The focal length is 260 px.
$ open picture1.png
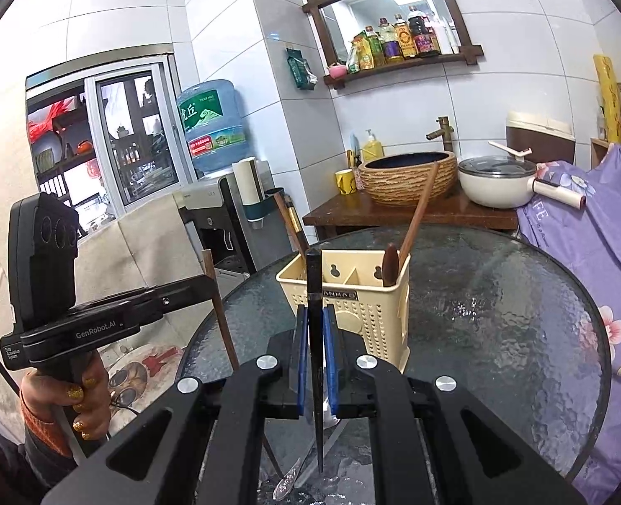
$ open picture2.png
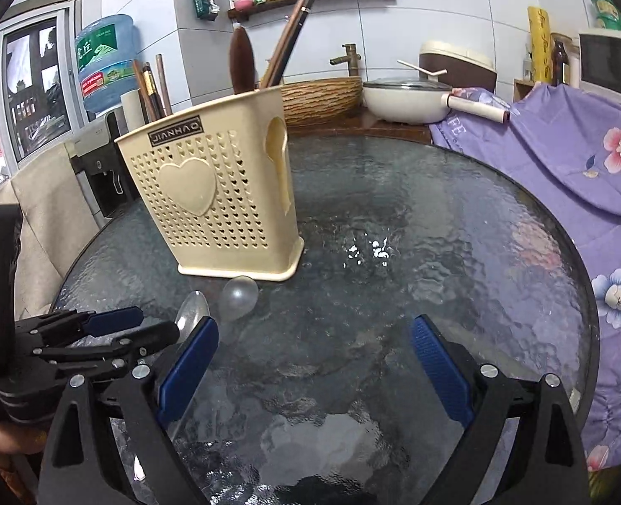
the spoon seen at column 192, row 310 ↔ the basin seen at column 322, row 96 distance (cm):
70.6
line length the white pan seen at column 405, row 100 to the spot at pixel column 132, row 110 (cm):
84.2
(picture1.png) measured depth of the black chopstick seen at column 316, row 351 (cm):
11.3
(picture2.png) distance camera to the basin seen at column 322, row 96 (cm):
66.2
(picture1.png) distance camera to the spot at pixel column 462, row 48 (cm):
65.5
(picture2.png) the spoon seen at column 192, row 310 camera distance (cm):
18.5
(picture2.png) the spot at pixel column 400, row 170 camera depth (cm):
39.3
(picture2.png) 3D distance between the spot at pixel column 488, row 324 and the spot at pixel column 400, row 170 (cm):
30.2
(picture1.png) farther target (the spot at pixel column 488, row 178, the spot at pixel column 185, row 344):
spot at pixel column 185, row 344
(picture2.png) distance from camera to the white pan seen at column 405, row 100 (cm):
57.3
